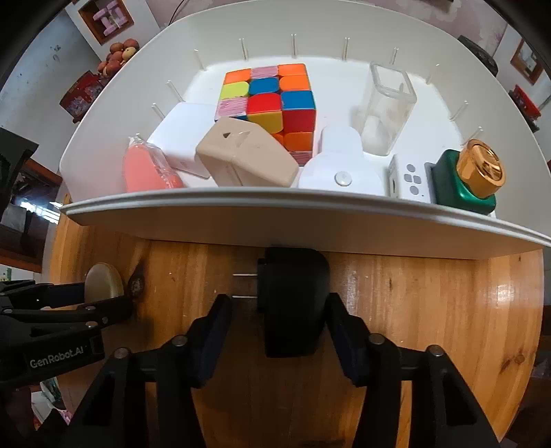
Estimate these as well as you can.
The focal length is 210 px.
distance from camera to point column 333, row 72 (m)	0.166
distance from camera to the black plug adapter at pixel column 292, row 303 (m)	0.101
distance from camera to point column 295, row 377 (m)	0.114
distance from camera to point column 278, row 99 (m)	0.093
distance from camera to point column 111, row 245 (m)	0.146
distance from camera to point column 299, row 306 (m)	0.101
